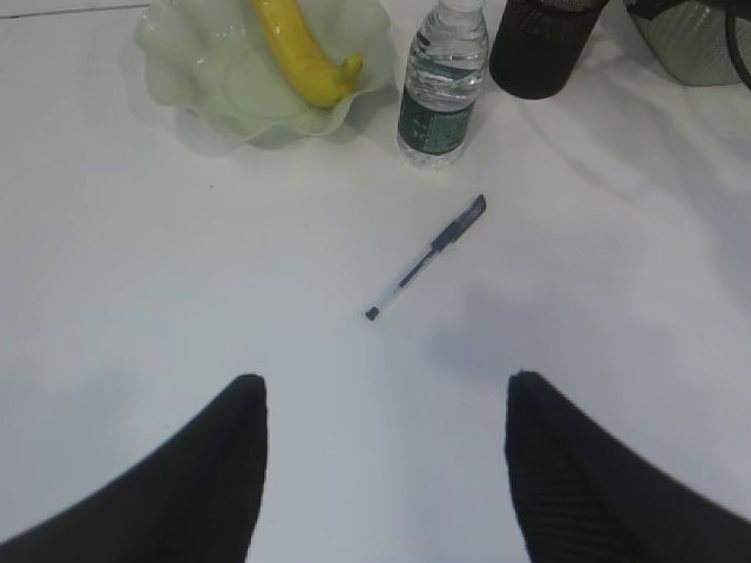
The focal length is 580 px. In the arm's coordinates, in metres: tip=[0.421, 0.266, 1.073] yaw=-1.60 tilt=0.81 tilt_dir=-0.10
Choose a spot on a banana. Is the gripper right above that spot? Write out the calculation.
Banana: at (324, 82)
Where the gripper would land: (345, 498)
Gap right in the picture ≈ -0.030 m
Gap up in the picture ≈ 0.323 m
Picture right, in the arm's axes = (cos(yaw), sin(yaw)) = (cos(-1.60), sin(-1.60)) = (-0.029, -1.000)
Picture up, in the arm's axes = (-sin(yaw), cos(yaw)) = (1.000, -0.029)
Move = gap right * picture right + gap up * picture up = -0.030 * (-0.029, -1.000) + 0.323 * (1.000, -0.029) = (0.324, 0.021) m
Target = tip + move = (0.421, 0.266) + (0.324, 0.021) = (0.745, 0.287) m
Distance to move = sqrt(0.324^2 + 0.021^2) = 0.325 m
Lined up (within 0.02 m)? 0.325 >= 0.02, so no
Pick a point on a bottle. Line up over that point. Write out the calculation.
Bottle: at (447, 65)
Where the gripper would land: (345, 498)
Gap right in the picture ≈ 0.060 m
Gap up in the picture ≈ 0.282 m
Picture right, in the arm's axes = (cos(yaw), sin(yaw)) = (cos(-1.60), sin(-1.60)) = (-0.029, -1.000)
Picture up, in the arm's axes = (-sin(yaw), cos(yaw)) = (1.000, -0.029)
Move = gap right * picture right + gap up * picture up = 0.060 * (-0.029, -1.000) + 0.282 * (1.000, -0.029) = (0.280, -0.068) m
Target = tip + move = (0.421, 0.266) + (0.280, -0.068) = (0.701, 0.198) m
Distance to move = sqrt(0.280^2 + (-0.068)^2) = 0.288 m
Lined up to begin with (within 0.02 m)? 0.288 >= 0.02, so no
